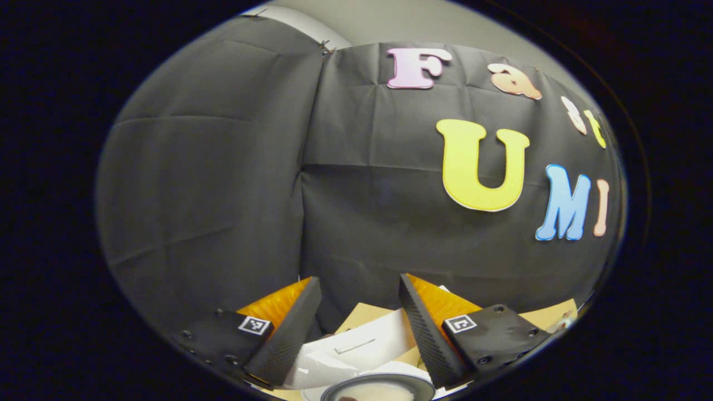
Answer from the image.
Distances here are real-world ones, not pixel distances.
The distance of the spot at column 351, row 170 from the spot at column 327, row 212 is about 208 mm.
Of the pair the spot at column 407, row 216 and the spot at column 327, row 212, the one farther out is the spot at column 327, row 212.
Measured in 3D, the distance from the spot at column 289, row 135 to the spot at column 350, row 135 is 239 mm.
